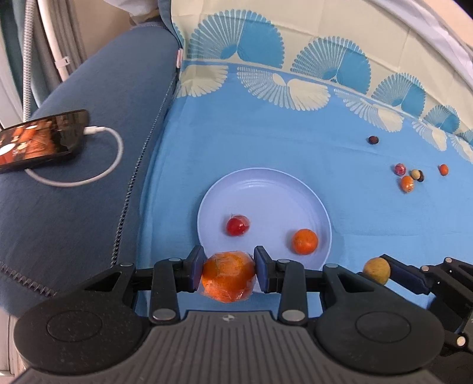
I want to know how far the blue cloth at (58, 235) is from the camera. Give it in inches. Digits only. 6.3
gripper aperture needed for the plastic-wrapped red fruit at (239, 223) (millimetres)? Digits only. 32
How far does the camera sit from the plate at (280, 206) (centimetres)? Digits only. 34.4
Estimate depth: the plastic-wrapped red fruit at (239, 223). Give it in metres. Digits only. 0.299
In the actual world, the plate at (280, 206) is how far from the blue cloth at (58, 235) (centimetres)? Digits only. 30.6
